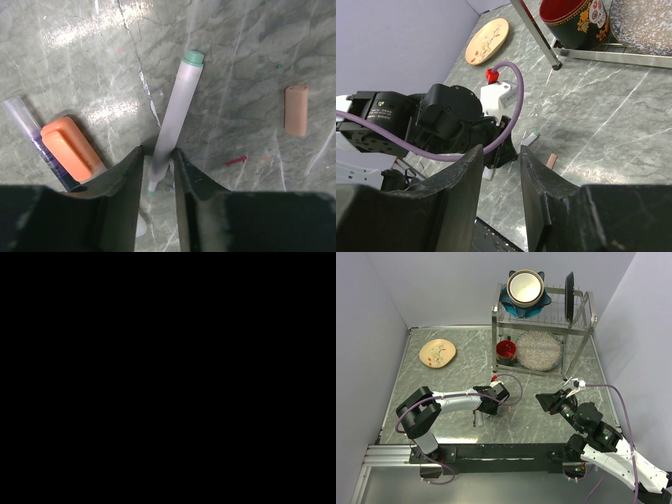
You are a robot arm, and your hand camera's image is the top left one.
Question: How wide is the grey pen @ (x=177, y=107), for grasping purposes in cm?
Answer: Approx. 1.3cm

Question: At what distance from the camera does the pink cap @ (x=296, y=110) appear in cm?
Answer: Approx. 12.6cm

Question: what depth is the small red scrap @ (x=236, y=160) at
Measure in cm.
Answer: Approx. 15.3cm

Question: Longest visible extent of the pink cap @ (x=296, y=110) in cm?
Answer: Approx. 3.2cm

